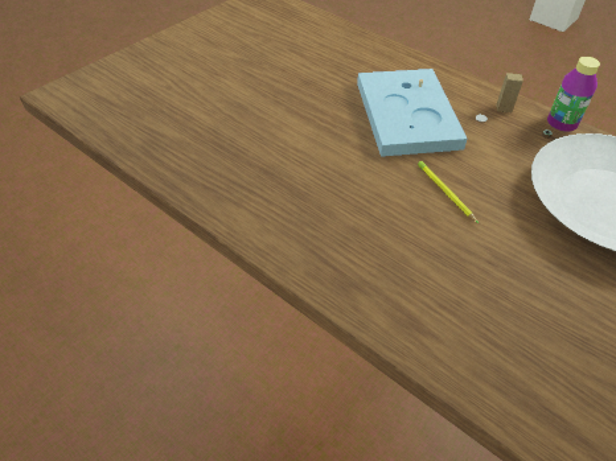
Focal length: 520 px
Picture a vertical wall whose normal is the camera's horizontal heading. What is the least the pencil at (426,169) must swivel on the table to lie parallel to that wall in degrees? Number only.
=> 62
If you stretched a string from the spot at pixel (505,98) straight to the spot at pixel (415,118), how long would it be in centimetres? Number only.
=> 16
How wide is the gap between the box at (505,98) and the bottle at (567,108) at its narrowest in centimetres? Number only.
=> 6
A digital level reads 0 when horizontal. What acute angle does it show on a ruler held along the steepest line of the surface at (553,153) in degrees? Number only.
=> 33
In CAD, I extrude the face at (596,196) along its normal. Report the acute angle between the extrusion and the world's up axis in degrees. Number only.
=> 0
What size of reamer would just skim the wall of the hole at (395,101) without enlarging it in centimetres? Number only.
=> 4
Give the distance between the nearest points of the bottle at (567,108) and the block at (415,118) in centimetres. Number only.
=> 16
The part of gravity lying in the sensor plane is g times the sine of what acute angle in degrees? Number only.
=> 41
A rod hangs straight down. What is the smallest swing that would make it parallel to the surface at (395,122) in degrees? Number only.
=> 90
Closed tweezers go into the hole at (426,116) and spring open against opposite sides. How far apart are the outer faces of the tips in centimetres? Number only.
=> 5
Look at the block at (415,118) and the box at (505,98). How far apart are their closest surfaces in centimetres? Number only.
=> 9
